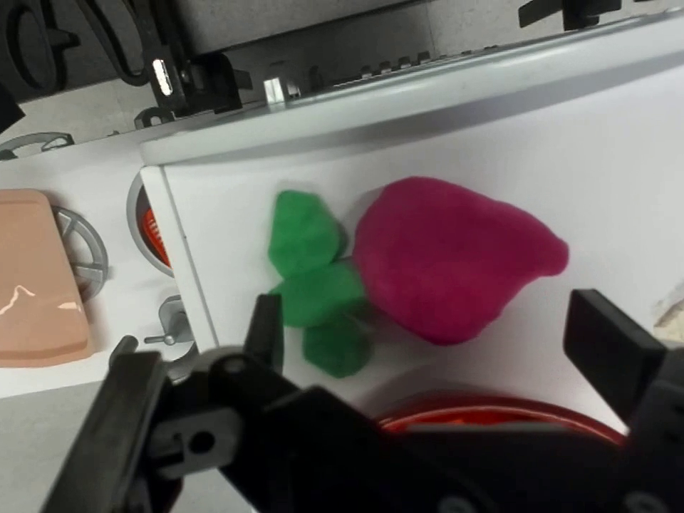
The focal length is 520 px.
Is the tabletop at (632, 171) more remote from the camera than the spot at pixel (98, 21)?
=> No
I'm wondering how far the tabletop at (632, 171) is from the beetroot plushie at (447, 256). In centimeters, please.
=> Around 8.7 cm
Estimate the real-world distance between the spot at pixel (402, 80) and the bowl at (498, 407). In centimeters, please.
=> Around 13.1 cm
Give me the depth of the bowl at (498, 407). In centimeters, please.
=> Around 20.9 cm
